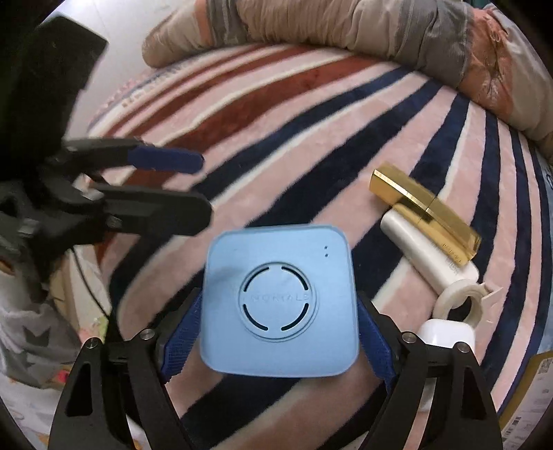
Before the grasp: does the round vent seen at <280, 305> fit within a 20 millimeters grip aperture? Nope.
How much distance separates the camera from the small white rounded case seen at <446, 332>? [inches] It's roughly 3.1 inches from the lens.
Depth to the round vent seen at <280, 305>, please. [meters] 0.097 meters or so.
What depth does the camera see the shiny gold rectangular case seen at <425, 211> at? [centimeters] I'd estimate 10.6 centimeters.
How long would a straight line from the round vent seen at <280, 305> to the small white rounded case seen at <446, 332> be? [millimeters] Estimated: 93 millimeters.
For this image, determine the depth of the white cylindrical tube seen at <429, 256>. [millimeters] 108 millimeters from the camera.
